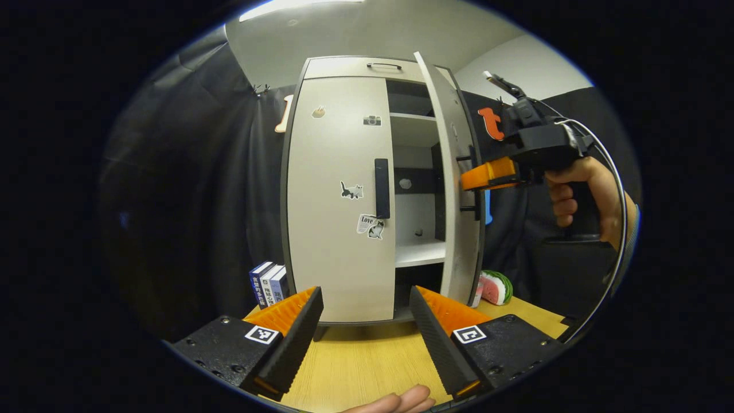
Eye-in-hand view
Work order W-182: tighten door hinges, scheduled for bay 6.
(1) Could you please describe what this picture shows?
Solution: A fisheye view shows a pale two-door cabinet on a wooden surface with its right door open, while a hand-held gripper with orange fingers reaches toward that door and another pair of orange-and-black jaws sits in the foreground.
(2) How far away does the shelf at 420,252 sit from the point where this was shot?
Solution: approx. 20.1 inches
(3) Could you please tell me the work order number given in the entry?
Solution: The work order number is W-182.
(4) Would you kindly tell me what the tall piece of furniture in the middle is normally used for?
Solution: It is normally used for storing things behind closed doors.
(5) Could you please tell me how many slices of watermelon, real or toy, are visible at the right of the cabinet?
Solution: One
